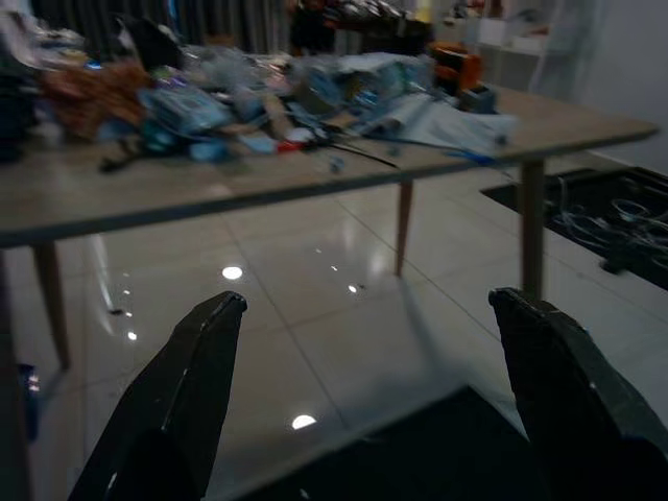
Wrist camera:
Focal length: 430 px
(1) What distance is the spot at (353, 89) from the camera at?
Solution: about 0.738 metres
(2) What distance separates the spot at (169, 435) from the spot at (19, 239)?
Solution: about 0.423 metres
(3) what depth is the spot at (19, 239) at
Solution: about 0.389 metres
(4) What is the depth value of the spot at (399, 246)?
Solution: about 1.394 metres
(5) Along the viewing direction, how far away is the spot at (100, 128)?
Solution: about 0.572 metres
